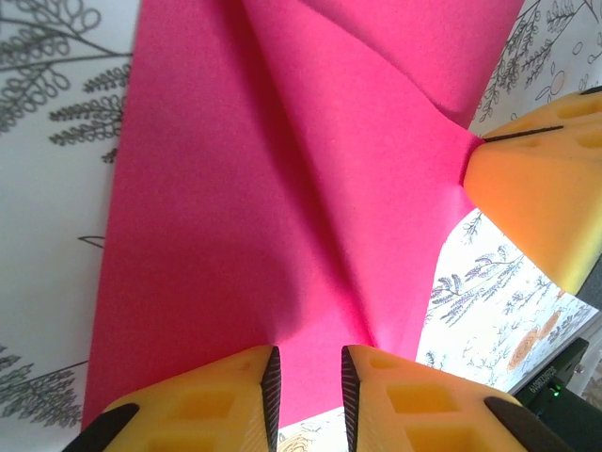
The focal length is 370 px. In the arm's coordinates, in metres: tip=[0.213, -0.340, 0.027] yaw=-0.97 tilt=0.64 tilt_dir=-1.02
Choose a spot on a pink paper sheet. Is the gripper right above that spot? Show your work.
Pink paper sheet: pixel (289, 200)
Going straight down, the gripper lands at: (295, 344)
Offset right in the image ~ 0.001 m
Offset up in the image ~ 0.042 m
Image right, in the arm's axes = (cos(yaw), sin(yaw)) = (cos(-0.97), sin(-0.97)) = (0.565, -0.825)
Image up, in the arm's axes = (-sin(yaw), cos(yaw)) = (0.825, 0.565)
Move = offset right * image right + offset up * image up = 0.001 * (0.565, -0.825) + 0.042 * (0.825, 0.565) = (0.035, 0.023) m
Goal = tip + move = (0.213, -0.340) + (0.035, 0.023) = (0.248, -0.317) m
Length of the move = sqrt(0.035**2 + 0.023**2) = 0.042 m
Lined up (within 0.02 m)? 0.042 >= 0.02, so no
